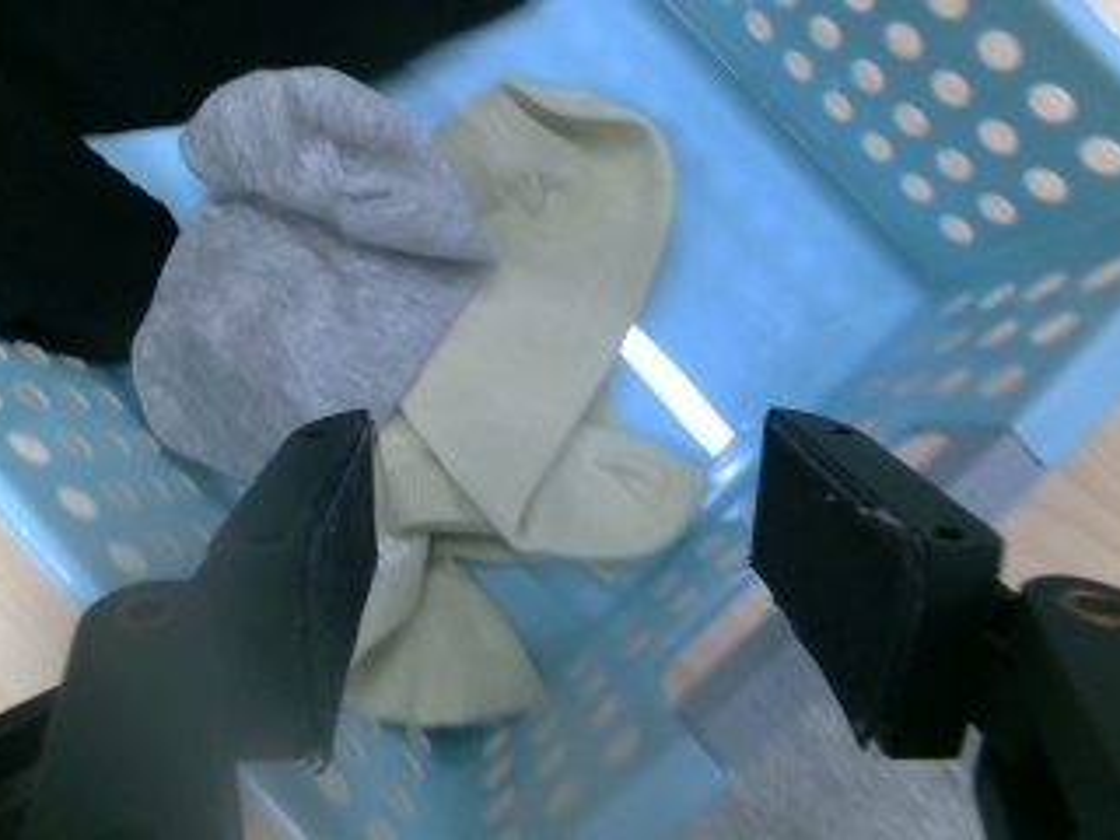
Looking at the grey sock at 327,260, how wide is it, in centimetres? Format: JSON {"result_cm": 10.4}
